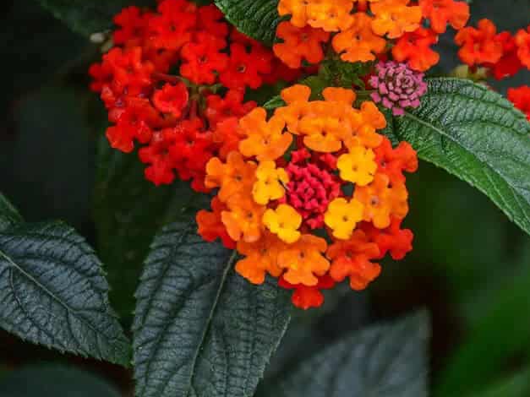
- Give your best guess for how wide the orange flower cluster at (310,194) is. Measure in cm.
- ~3.2cm
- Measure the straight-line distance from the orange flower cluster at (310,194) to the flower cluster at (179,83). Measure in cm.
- ~3.5cm
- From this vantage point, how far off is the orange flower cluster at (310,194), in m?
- ~0.216m
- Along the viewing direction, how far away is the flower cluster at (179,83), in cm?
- ~23.8cm
